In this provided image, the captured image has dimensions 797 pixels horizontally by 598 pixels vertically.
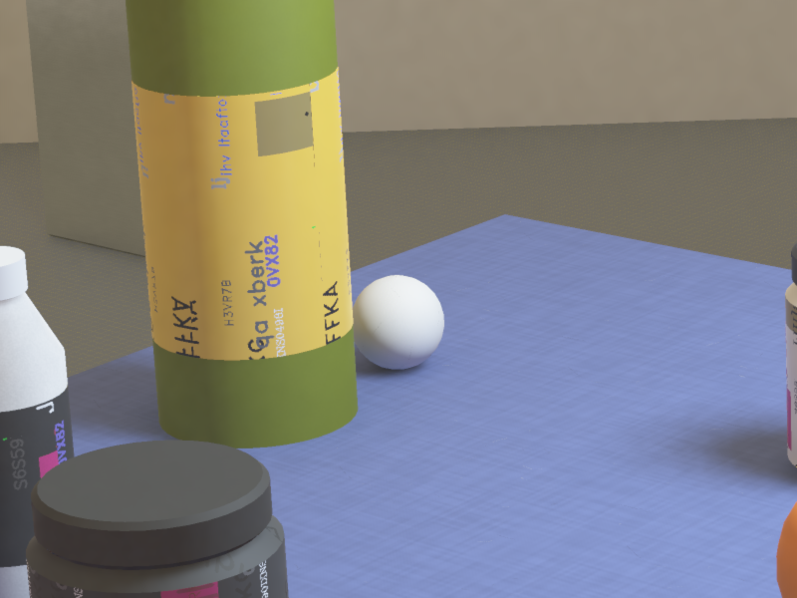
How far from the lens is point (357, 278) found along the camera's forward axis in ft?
5.07

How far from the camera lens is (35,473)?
3.808 feet

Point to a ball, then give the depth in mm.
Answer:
(398, 322), 1384 mm

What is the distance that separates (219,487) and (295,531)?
318mm

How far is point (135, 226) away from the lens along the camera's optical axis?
161.55 inches

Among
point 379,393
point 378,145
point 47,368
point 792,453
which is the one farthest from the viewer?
point 378,145

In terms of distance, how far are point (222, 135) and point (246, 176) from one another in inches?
0.80

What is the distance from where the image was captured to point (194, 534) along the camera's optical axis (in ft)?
2.92

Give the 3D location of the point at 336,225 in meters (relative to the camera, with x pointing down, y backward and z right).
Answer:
(-0.031, -1.317, -0.027)

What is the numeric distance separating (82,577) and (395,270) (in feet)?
2.20

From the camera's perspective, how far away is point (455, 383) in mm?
1387

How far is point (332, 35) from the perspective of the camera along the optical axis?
4.265 feet

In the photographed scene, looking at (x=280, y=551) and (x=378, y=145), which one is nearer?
(x=280, y=551)

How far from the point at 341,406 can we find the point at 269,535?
41.9cm

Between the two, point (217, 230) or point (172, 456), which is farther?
point (217, 230)

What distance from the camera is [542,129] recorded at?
464.8 cm

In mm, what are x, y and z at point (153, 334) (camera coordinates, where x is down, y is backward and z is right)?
(15, -1337, -106)

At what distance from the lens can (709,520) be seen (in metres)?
1.22
